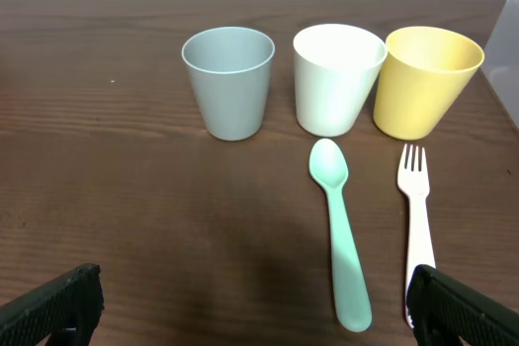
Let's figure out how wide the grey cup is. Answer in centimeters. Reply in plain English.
Probably around 6.7 cm.
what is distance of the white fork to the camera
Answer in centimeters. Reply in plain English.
The white fork sits about 24.4 cm away.
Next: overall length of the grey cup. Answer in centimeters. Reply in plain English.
10.1 cm.
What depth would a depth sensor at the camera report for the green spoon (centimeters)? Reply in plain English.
It's 23.4 cm away.
